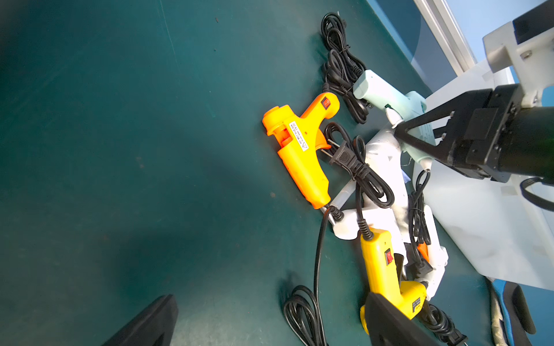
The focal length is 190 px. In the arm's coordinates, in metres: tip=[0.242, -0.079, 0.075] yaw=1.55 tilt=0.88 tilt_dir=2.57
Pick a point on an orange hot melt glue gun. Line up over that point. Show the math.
Orange hot melt glue gun: pixel (297, 132)
Spot straight below the gripper: (230, 272)
Gap right in the picture ≈ 0.048 m
Gap up in the picture ≈ 0.109 m
Picture right, in the arm's axes = (cos(yaw), sin(yaw)) = (cos(1.55), sin(1.55)) = (0.021, 1.000)
Picture up, in the arm's axes = (-sin(yaw), cos(yaw)) = (-1.000, 0.021)
Move = gap right × picture right + gap up × picture up = 0.048 × (0.021, 1.000) + 0.109 × (-1.000, 0.021) = (-0.108, 0.050) m
New position = tip + move = (0.242, -0.079) + (-0.108, 0.050) = (0.134, -0.029) m
Length of the move = √((-0.108)² + 0.050²) = 0.119 m
Already lined up (within 0.02 m)? 0.119 ≥ 0.02, so no
